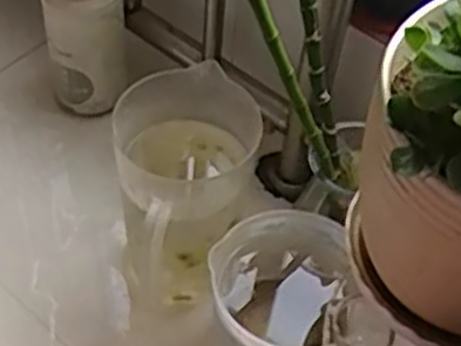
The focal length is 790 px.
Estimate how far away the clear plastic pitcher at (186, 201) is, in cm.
76.1
